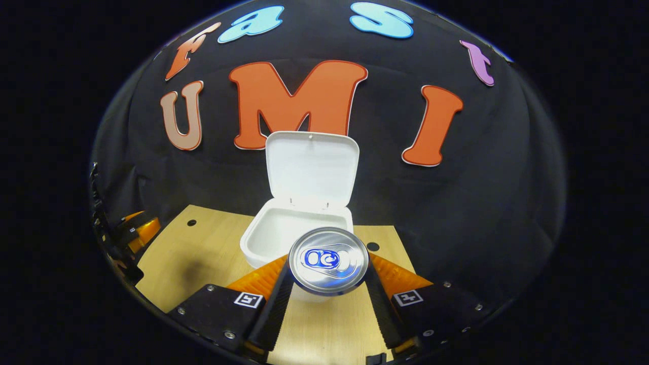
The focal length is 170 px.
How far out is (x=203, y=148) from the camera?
0.399 m

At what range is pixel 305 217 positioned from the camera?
15.43 inches

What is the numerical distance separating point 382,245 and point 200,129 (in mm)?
772

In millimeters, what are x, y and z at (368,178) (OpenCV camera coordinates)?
(134, -30, 495)

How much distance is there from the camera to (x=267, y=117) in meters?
0.353

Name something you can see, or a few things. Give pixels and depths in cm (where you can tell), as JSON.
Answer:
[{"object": "white desktop bin", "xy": [271, 243]}, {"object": "pop can", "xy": [328, 259], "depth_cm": 9.8}]

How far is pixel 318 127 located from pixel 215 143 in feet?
1.031

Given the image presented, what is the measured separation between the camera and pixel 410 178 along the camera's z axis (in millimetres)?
489

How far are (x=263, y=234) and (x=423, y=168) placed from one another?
0.505 m

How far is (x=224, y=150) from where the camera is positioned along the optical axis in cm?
41.1

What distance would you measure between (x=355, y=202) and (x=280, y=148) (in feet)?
1.195

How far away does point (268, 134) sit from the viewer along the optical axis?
387 millimetres

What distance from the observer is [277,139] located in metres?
0.287

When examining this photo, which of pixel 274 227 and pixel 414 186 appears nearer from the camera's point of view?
pixel 274 227

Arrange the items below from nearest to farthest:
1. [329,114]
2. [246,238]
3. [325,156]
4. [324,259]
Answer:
1. [324,259]
2. [246,238]
3. [325,156]
4. [329,114]

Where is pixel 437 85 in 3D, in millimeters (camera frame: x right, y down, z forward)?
(294, -302, 269)

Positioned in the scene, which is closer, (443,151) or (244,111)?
(244,111)

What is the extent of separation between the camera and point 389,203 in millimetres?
574
